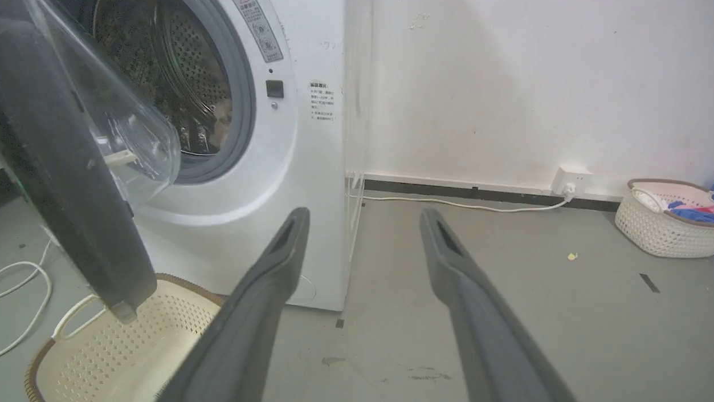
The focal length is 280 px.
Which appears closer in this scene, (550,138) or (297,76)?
(297,76)

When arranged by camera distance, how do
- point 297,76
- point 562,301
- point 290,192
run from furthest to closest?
point 562,301
point 290,192
point 297,76

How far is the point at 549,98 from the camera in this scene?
809 millimetres

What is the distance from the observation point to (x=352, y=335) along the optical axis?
59.6 cm

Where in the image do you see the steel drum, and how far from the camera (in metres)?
(180, 72), 0.397 metres

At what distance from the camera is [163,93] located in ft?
1.374

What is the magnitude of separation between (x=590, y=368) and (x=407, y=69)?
2.753 feet

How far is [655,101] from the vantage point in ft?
2.526

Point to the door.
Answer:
[66, 191]

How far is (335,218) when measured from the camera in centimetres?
45.4

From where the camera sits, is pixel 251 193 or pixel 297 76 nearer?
pixel 297 76

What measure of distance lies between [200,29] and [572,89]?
3.103 feet

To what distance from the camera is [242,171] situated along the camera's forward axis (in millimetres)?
450

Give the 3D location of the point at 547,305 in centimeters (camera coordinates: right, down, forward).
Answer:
(46.3, 25.5, 66.4)

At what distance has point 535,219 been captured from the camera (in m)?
0.932

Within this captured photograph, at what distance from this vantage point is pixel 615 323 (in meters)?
0.624

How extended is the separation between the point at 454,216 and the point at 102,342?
3.040 feet

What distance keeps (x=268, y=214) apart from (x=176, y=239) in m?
0.224

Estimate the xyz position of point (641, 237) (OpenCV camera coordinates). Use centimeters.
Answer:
(87.6, 11.2, 82.0)
